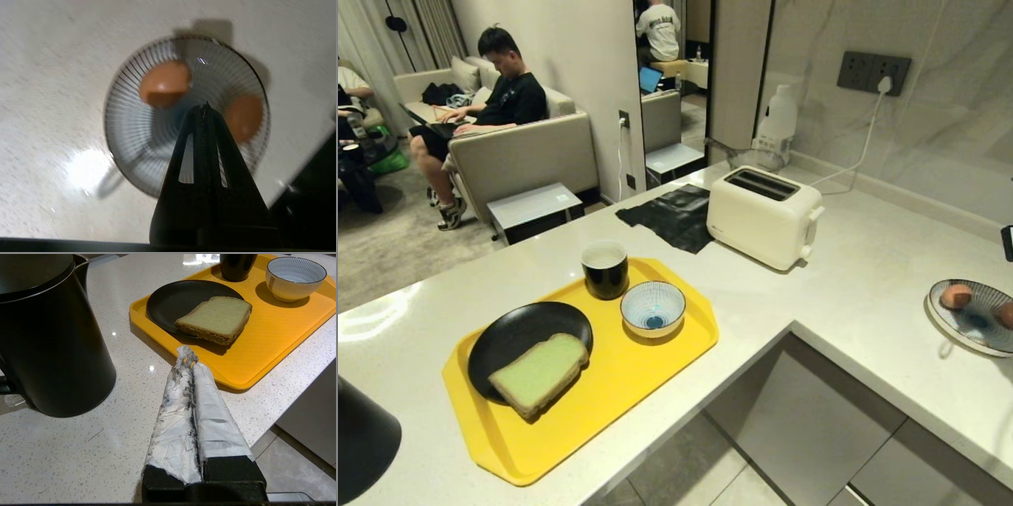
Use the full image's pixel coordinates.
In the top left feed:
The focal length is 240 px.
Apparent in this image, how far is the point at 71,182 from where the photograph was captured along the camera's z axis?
0.254 metres

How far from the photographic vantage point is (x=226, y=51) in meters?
0.244

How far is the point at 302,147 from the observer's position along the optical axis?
30.1 cm

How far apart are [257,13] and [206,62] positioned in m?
0.098

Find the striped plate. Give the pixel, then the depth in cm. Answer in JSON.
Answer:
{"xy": [134, 140], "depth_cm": 24.3}

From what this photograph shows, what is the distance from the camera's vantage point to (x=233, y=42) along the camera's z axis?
280 mm

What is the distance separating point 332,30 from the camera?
11.56 inches

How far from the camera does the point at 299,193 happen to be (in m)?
0.299

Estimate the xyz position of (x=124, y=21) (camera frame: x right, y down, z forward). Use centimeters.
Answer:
(-4.8, -11.6, 26.4)

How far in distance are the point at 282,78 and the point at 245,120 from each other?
101 mm

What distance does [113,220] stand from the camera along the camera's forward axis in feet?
0.865

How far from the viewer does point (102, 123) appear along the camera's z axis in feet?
0.852

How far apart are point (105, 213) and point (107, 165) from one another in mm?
53

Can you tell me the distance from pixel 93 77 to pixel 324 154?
0.306 metres

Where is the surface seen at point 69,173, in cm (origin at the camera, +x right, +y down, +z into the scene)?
(-10.3, 5.1, 25.3)
